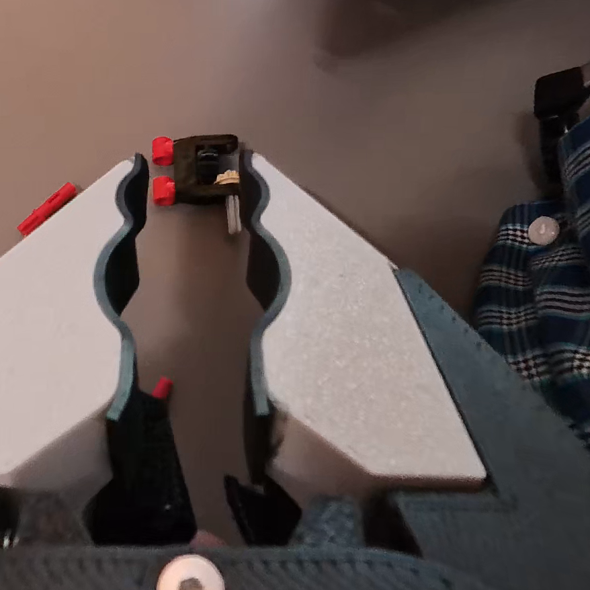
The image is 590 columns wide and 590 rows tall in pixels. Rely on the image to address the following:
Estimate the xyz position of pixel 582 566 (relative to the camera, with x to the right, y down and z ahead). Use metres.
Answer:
(0.027, 0.026, 0.066)

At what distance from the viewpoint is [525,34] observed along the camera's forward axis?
256mm

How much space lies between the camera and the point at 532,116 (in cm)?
24.3

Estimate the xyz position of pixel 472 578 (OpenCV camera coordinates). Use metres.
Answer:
(0.016, 0.027, 0.063)

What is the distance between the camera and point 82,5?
19.8 centimetres

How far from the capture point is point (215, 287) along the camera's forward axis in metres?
0.183

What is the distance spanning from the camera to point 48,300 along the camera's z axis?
0.270ft

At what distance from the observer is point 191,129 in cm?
19.7

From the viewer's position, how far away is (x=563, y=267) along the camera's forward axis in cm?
17.9

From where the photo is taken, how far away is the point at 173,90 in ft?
0.653

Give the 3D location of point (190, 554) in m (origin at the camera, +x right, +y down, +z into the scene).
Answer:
(-0.011, 0.024, 0.055)

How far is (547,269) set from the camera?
0.186 metres
